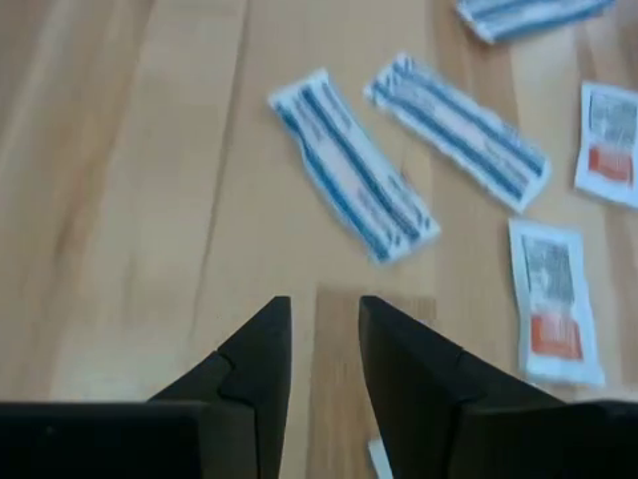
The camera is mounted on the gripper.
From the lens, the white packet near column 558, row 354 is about 0.164 m away.
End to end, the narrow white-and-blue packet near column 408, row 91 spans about 0.091 m.
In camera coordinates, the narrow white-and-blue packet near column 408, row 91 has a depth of 0.202 m.
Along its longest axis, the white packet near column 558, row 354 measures 0.064 m.
